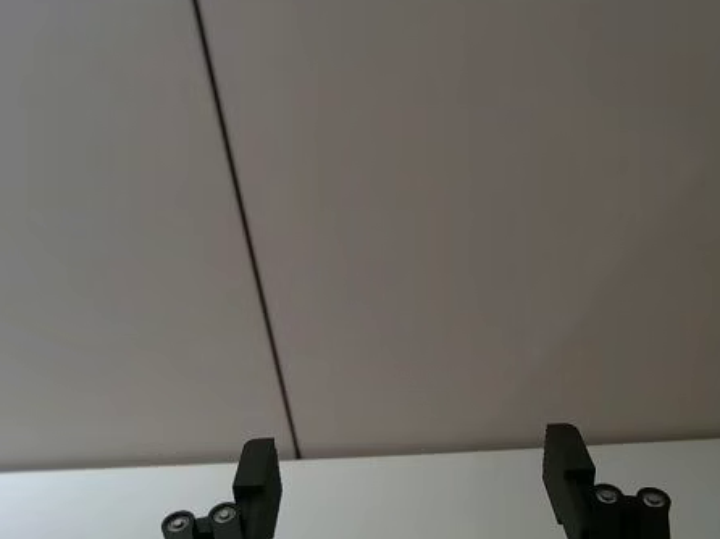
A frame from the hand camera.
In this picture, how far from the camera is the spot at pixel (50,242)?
0.510 metres
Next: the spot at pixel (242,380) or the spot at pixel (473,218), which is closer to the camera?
The spot at pixel (473,218)
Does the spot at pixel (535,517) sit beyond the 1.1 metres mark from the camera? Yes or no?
No
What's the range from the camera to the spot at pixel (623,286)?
0.463 metres
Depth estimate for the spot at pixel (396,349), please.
0.512 metres
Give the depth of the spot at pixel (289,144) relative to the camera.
0.452 metres
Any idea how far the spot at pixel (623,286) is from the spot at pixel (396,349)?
0.182 metres
